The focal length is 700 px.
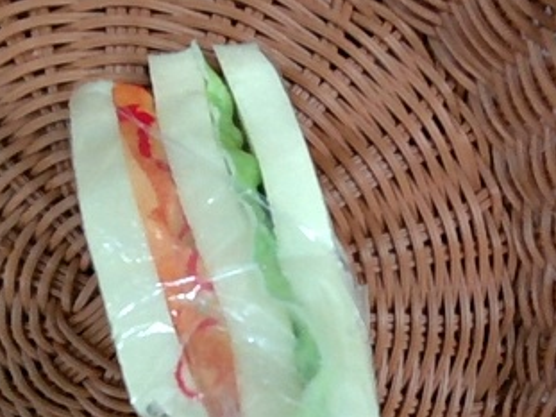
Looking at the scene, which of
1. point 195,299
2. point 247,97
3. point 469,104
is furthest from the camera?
point 469,104

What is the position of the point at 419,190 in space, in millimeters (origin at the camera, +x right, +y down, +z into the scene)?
(40, -5, 193)

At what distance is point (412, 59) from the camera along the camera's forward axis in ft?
0.619

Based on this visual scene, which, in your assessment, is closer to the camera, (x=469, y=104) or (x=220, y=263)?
(x=220, y=263)

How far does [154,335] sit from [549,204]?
4.30 inches

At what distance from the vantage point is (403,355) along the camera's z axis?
0.200 m

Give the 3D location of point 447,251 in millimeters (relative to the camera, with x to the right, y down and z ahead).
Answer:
(49, 12, 195)

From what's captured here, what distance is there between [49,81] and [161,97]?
0.067m

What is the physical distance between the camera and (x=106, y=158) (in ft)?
0.457

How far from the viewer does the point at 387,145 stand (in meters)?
0.193

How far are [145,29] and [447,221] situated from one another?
98 mm

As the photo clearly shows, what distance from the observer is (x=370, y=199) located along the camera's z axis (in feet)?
0.639

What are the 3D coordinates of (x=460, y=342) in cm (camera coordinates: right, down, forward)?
(5.3, 3.9, 19.7)

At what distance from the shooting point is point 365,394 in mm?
124

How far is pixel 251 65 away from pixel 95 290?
0.093 metres

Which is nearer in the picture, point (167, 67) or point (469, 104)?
point (167, 67)

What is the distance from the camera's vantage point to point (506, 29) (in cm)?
16.4

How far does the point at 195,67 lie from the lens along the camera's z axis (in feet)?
0.493

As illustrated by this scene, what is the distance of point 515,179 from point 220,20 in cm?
9.1

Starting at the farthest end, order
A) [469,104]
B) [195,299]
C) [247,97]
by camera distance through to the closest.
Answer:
[469,104] → [247,97] → [195,299]

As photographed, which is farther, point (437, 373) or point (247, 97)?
point (437, 373)

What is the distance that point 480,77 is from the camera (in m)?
0.180
